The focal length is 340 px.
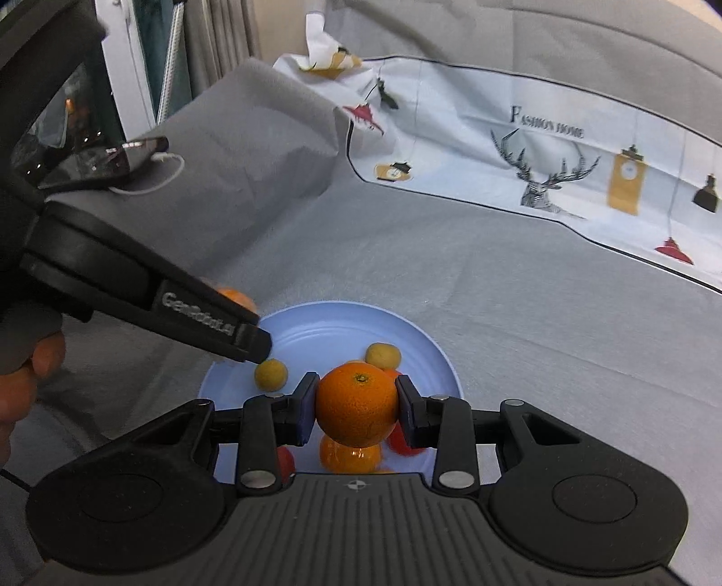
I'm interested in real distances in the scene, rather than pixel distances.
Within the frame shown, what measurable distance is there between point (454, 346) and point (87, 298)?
0.276 m

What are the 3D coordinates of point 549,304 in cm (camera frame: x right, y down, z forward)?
(20.0, 0.2, 31.4)

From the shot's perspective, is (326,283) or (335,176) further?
(335,176)

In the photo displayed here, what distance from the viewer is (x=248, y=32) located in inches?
27.40

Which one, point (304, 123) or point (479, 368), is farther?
point (304, 123)

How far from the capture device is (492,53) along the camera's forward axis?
393 millimetres

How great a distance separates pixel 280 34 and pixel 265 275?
80.6 centimetres

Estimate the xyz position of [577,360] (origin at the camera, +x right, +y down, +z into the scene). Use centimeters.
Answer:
(20.5, 5.4, 26.5)

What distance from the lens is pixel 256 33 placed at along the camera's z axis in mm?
714

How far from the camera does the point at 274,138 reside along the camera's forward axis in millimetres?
349

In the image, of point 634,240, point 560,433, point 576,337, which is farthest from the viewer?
point 634,240

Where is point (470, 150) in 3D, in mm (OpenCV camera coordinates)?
(188, -257, 506)

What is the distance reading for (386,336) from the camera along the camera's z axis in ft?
0.928

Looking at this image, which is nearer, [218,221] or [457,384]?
[457,384]

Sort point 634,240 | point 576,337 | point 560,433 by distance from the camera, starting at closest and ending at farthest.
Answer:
point 560,433, point 576,337, point 634,240

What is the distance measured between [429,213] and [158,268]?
1.309ft

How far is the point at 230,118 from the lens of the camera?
1.060 feet

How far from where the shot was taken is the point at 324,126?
1.270ft

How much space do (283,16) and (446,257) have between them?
844mm

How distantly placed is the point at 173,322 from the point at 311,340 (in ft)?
0.653

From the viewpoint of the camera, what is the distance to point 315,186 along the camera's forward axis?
434 mm

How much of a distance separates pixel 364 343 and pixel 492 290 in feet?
0.499

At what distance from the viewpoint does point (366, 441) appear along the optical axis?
0.115 m
